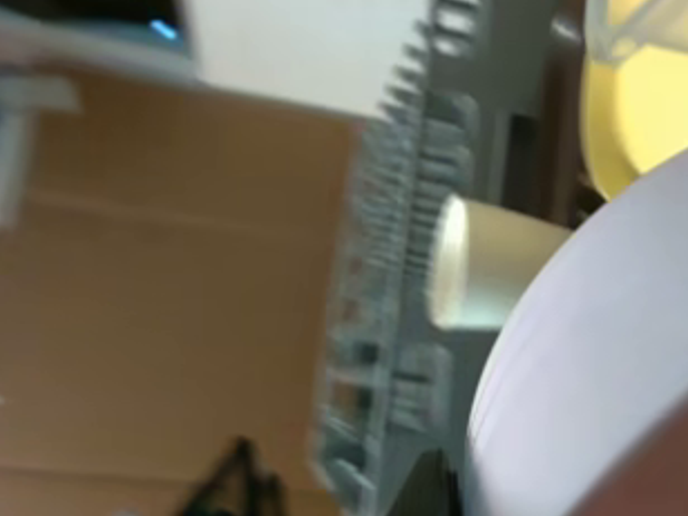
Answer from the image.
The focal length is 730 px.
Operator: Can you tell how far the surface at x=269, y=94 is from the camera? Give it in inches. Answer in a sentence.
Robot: Seen from the camera, the surface at x=269, y=94 lies at a depth of 48.0 in.
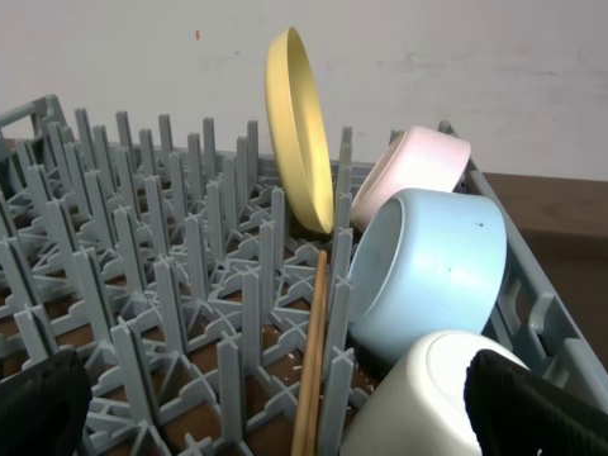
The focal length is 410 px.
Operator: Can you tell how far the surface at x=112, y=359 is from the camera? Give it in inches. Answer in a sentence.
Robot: Seen from the camera, the surface at x=112, y=359 lies at a depth of 10.8 in.
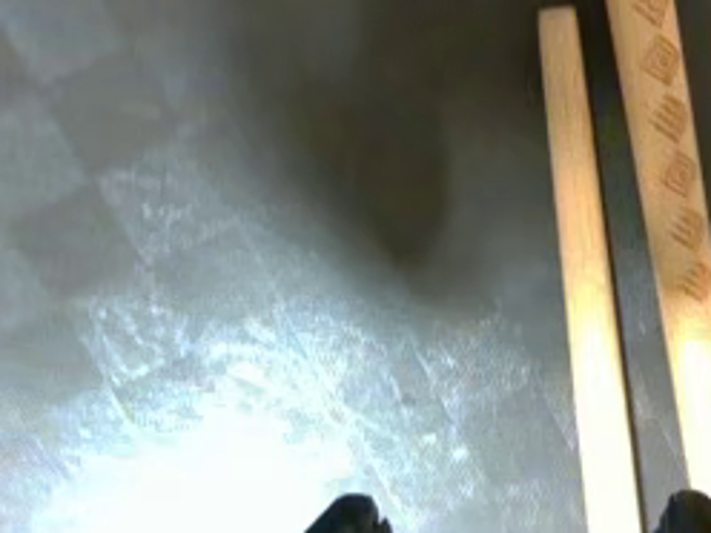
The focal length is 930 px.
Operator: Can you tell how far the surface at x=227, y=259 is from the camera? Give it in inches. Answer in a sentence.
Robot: Seen from the camera, the surface at x=227, y=259 lies at a depth of 4.8 in.
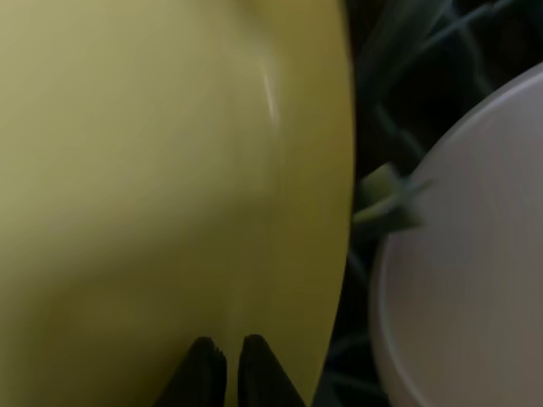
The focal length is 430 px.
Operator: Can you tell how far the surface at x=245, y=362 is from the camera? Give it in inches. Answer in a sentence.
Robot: Seen from the camera, the surface at x=245, y=362 lies at a depth of 3.0 in.
